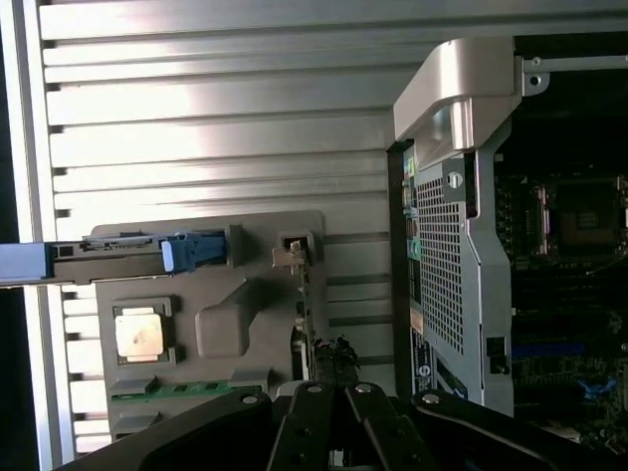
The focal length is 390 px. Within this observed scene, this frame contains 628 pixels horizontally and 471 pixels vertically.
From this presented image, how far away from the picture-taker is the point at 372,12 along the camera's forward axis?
36.8 cm

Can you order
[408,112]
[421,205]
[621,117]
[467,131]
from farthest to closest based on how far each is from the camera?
1. [621,117]
2. [421,205]
3. [408,112]
4. [467,131]

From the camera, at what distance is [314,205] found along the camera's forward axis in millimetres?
375

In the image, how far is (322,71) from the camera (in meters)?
0.370

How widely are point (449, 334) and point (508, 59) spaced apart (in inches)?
6.57

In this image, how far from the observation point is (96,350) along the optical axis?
377 millimetres

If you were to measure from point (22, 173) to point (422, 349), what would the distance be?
16.26 inches

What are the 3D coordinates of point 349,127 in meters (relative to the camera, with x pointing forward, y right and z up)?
(0.372, 0.034, 0.102)

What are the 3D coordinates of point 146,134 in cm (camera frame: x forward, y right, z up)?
(37.4, -16.0, 9.6)

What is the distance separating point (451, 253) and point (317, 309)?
0.160m

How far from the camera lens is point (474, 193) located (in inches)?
8.79

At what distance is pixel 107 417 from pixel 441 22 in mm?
498

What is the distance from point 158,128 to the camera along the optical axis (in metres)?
0.373

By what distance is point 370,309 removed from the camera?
37.7cm

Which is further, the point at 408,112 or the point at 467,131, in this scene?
the point at 408,112

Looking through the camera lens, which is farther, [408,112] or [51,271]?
[408,112]

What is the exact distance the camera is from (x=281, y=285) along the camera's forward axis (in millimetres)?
372

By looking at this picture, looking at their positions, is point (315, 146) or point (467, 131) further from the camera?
point (315, 146)

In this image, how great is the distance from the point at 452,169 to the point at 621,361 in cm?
29.6

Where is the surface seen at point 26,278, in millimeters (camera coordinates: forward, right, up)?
(214, -159, -24)

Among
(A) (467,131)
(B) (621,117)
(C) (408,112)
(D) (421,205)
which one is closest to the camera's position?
(A) (467,131)

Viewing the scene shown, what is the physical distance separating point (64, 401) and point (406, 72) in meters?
0.459

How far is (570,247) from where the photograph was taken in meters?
0.355
